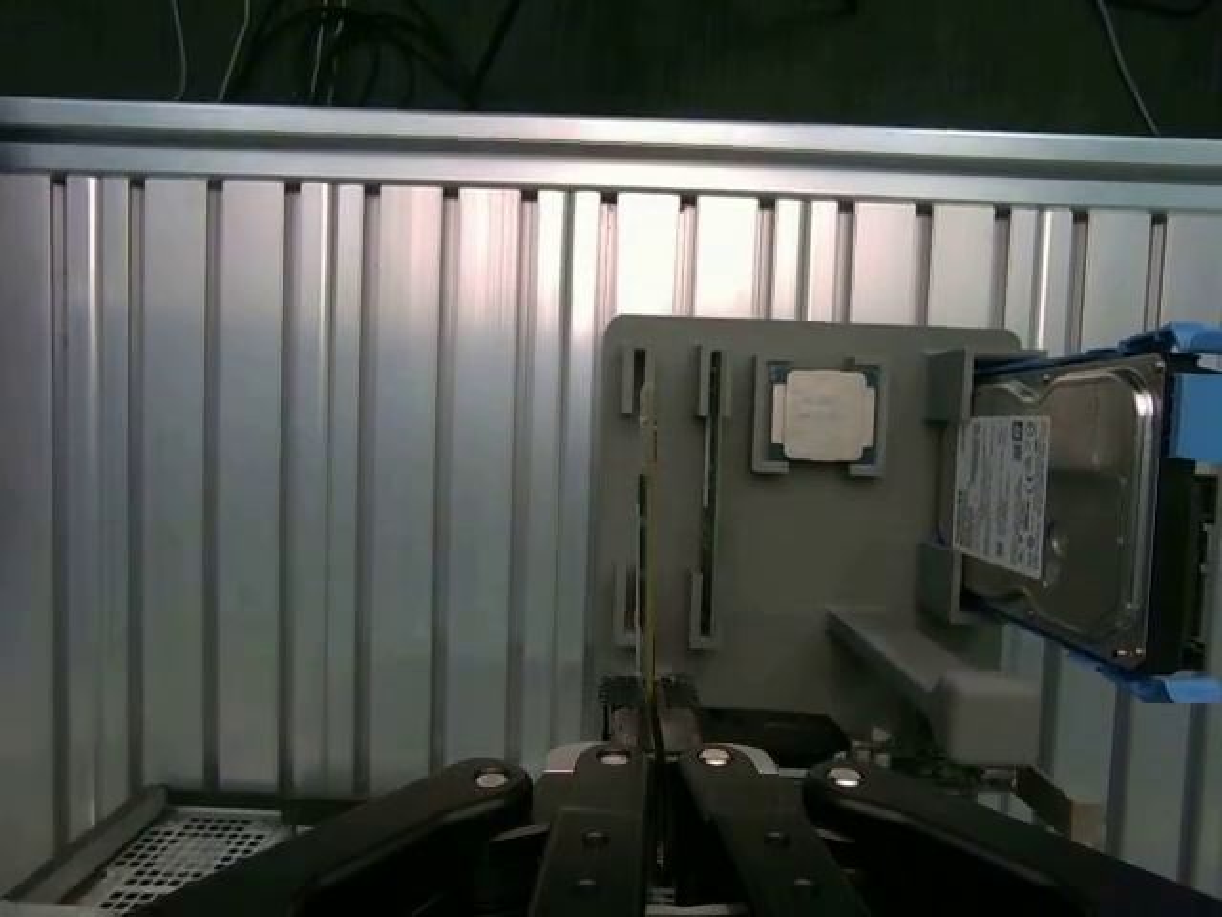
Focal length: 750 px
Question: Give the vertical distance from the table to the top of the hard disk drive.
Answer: 15.6 cm

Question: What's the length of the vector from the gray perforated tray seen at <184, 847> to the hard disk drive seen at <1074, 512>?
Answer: 41.0 cm

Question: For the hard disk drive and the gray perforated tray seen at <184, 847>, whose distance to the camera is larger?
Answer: the gray perforated tray

